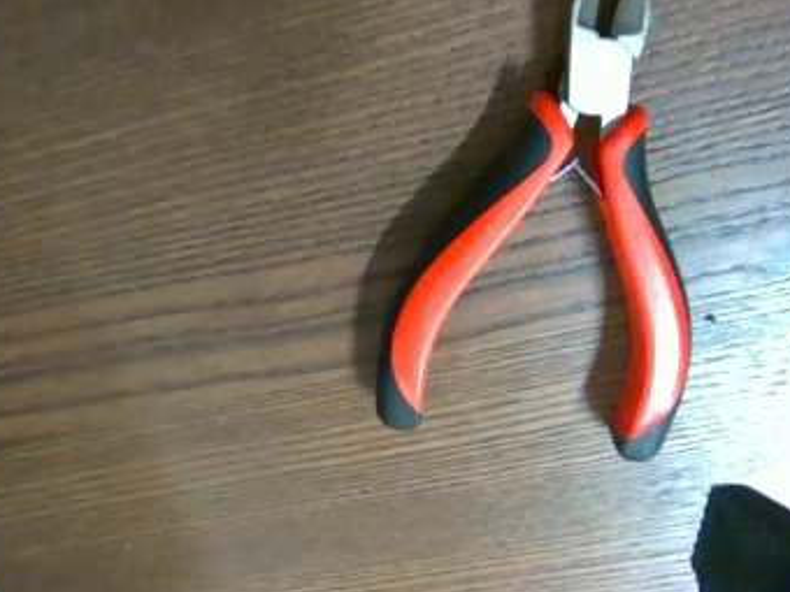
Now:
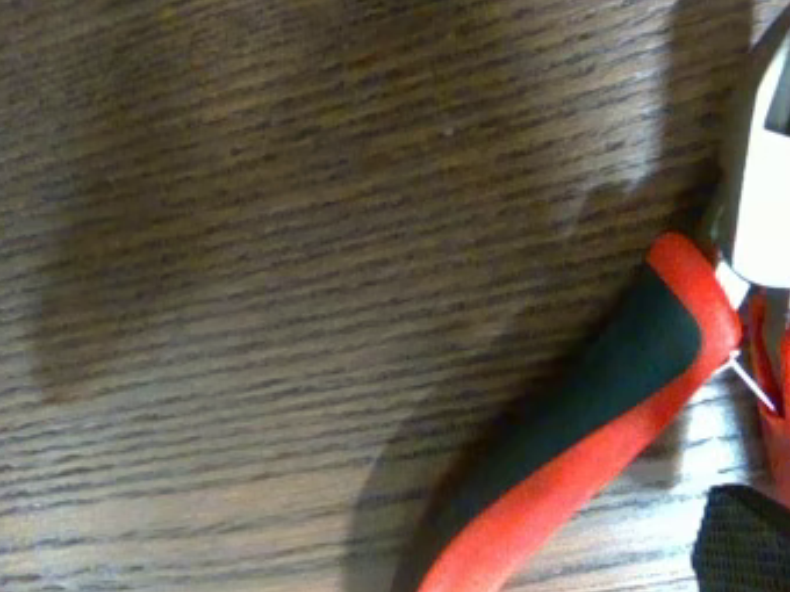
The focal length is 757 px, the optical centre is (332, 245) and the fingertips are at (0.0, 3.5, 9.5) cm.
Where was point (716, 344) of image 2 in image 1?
[561, 147]
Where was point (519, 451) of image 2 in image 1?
[455, 224]
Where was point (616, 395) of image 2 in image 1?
[510, 180]
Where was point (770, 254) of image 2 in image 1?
[588, 96]
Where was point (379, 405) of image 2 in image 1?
[378, 207]
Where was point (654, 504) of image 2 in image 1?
[545, 277]
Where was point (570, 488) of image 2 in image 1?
[487, 235]
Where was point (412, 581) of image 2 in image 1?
[395, 318]
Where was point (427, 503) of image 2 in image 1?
[405, 277]
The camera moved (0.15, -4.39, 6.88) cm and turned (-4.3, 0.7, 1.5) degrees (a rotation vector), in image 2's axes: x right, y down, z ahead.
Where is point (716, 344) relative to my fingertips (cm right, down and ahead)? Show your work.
Same point in image 1: (561, 147)
Lens distortion: small
With the camera's turn undone = (561, 147) rotated by (4.3, -0.7, -1.5) degrees = (550, 83)
Shift in y = 83 - 344 = -261 px
Pixels from centre = 83 - 245 = -162 px
Depth = (focal length * move down - pixels from centre * move ahead) / shift = (757 * (-4.39) - (-162) * 6.88) / (-261) = (-3323.23 - (-1114.56)) / (-261) = -2208.67 / (-261) = 8.5 cm
Right of the camera = (x - centre x) * depth / focal length = (716 - 332) * 8.5 / 757 = 4.3 cm
Down from the camera = (y - centre y) * depth / focal length = (344 - 245) * 8.5 / 757 = 1.1 cm
Offset = (right, down, depth) - fingertips = (4.3, 1.1, 8.5) - (0.0, 3.5, 9.5) = (4.3, -2.4, -1.0) cm
Between the fingers? no
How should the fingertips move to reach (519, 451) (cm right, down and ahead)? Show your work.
Same point in image 1: (455, 224)
Lens distortion: small
With the camera's turn undone = (455, 224) rotated by (4.3, -0.7, -1.5) degrees = (445, 164)
Shift in y = 164 - 451 = -287 px
Pixels from centre = 164 - 245 = -81 px
Depth = (focal length * move down - pixels from centre * move ahead) / shift = (757 * (-4.39) - (-81) * 6.88) / (-287) = (-3323.23 - (-557.28)) / (-287) = -2765.95 / (-287) = 9.6 cm
Right of the camera = (x - centre x) * depth / focal length = (519 - 332) * 9.6 / 757 = 2.4 cm
Down from the camera = (y - centre y) * depth / focal length = (451 - 245) * 9.6 / 757 = 2.6 cm
Offset = (right, down, depth) - fingertips = (2.4, 2.6, 9.6) - (0.0, 3.5, 9.5) = (2.4, -0.9, 0.1) cm
Between the fingers? maybe
